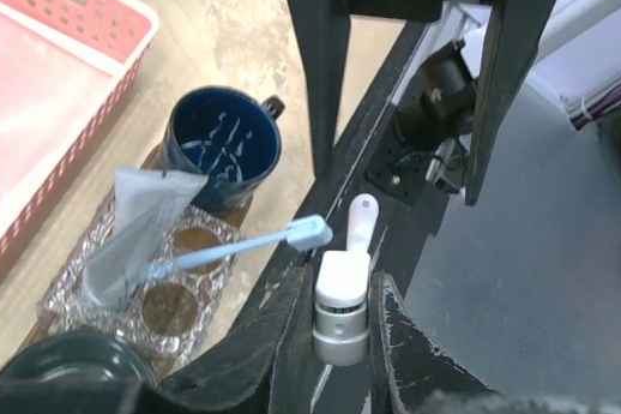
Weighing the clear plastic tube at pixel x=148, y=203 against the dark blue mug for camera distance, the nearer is the clear plastic tube.
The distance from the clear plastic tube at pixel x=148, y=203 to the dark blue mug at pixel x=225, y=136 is 0.168 meters.
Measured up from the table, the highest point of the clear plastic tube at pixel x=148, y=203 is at 0.199 meters.
